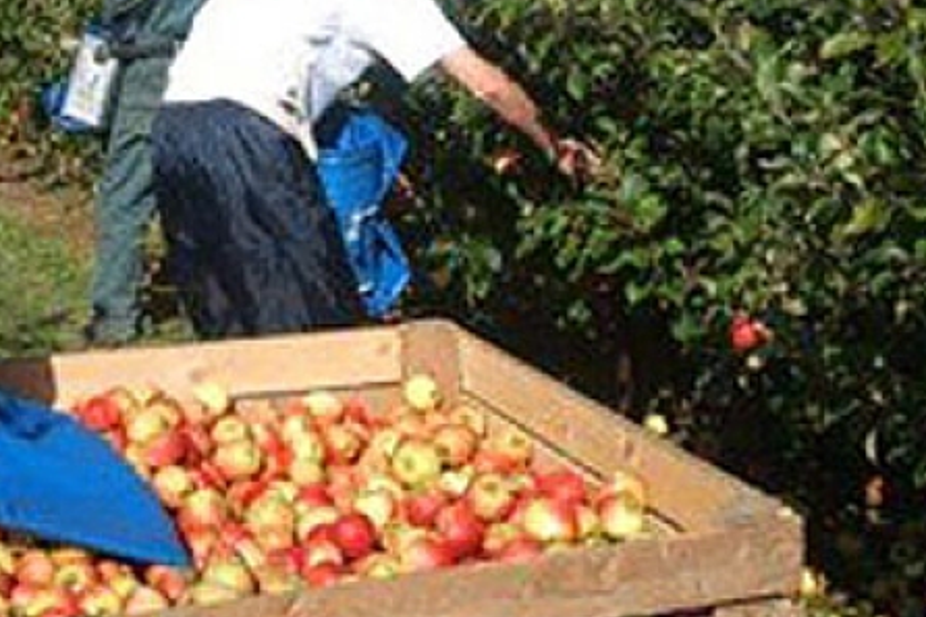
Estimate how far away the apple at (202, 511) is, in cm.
405.5
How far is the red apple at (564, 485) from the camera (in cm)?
402.3
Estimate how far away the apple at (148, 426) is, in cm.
431.6
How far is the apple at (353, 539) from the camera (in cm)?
392.0
